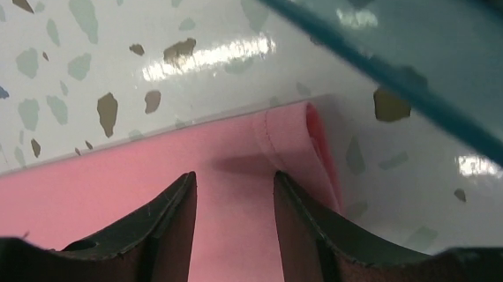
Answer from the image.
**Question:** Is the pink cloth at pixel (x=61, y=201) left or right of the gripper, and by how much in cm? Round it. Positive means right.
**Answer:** -11

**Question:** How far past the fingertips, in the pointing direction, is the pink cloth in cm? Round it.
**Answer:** 3

